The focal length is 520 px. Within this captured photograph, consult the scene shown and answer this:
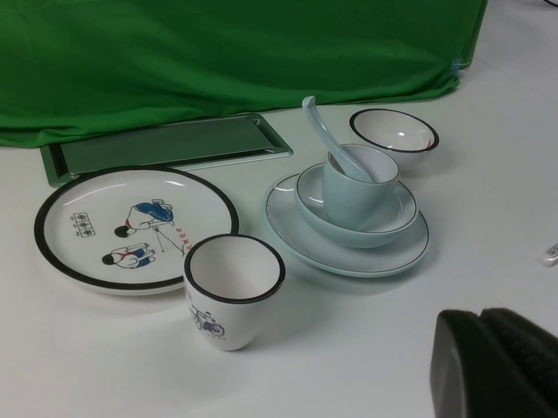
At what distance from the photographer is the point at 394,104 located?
86.6cm

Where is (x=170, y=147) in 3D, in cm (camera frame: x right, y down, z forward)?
(-13.5, -7.7, 65.5)

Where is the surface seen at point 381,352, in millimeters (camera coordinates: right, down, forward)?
(86, 122, 444)

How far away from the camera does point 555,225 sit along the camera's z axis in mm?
638

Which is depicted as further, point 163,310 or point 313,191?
point 313,191

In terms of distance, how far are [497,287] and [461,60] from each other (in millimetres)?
526

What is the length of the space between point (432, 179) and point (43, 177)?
0.471 meters

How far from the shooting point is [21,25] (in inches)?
22.61

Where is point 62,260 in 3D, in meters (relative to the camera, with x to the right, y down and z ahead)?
(-0.192, 0.046, 0.464)

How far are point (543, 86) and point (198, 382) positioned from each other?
3.043ft

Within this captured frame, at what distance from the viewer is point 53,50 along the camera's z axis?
0.602 meters

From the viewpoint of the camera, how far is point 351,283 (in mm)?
507

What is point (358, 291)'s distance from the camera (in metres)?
0.498

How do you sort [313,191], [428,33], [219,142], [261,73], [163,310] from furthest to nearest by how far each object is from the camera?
1. [428,33]
2. [261,73]
3. [219,142]
4. [313,191]
5. [163,310]

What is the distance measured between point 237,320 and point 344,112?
1.678 feet

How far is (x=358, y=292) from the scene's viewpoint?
1.630 feet

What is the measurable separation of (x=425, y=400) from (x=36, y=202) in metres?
0.415

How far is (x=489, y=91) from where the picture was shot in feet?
3.171

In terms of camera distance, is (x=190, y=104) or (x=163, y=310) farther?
(x=190, y=104)

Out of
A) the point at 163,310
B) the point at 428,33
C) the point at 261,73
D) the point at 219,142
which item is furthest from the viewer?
the point at 428,33

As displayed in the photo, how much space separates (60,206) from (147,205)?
8.4 cm

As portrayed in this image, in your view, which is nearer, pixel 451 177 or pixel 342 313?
pixel 342 313

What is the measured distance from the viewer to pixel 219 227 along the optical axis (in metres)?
0.528
